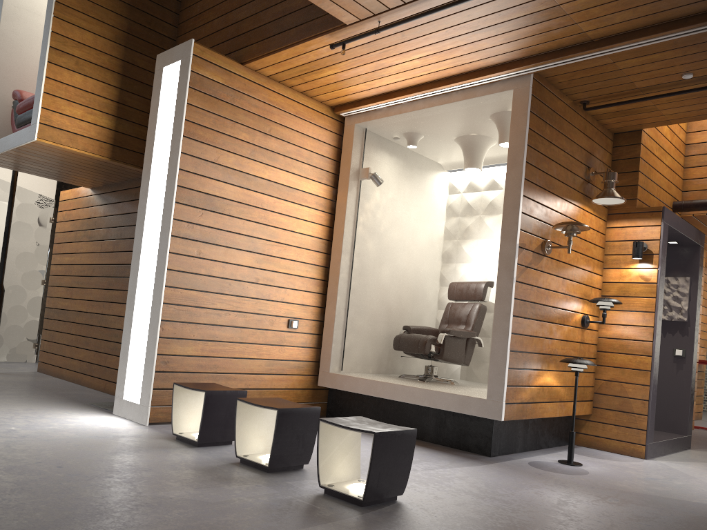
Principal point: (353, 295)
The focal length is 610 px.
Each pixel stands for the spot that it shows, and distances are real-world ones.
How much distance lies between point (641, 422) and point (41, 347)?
6792 millimetres

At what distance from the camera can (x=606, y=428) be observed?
5.75 metres

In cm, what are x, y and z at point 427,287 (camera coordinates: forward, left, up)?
(698, -84, 9)

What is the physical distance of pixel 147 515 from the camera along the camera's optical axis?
2653 mm

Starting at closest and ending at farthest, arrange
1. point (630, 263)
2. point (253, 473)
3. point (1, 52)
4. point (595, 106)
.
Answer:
point (253, 473)
point (595, 106)
point (630, 263)
point (1, 52)

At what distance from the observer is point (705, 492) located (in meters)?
4.33

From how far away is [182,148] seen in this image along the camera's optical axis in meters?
4.86

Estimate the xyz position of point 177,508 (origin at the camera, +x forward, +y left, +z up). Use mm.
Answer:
(2787, 804, -970)

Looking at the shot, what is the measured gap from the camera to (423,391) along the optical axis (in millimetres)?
5115

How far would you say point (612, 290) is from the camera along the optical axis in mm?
5857

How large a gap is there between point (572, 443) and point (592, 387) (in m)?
1.12

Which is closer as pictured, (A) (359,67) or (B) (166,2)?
(A) (359,67)

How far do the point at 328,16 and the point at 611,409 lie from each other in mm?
4278

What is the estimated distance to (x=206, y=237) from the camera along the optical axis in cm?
504

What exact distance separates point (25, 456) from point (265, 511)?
5.03 ft

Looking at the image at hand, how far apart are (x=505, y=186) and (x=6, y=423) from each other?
406 centimetres

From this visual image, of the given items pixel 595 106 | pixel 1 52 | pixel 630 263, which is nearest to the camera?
pixel 595 106

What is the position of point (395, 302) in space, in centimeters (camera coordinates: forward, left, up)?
(659, -46, -8)

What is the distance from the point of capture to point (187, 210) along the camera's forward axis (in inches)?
193

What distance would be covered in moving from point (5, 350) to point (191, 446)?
5098 millimetres

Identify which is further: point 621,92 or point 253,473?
point 621,92

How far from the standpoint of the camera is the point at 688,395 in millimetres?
6465

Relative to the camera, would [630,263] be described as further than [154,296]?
Yes
